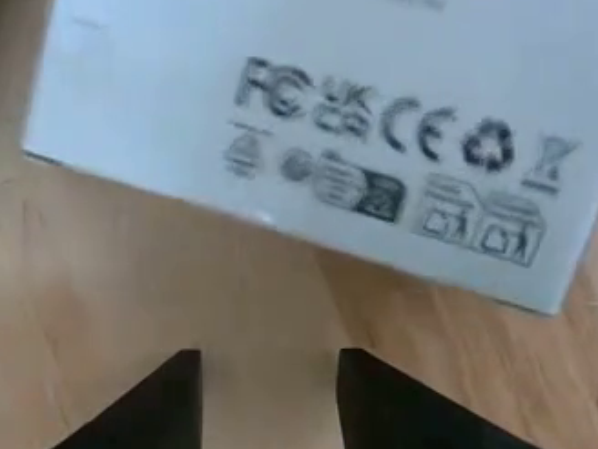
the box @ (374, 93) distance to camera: 0.07 metres
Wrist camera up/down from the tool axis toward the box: up
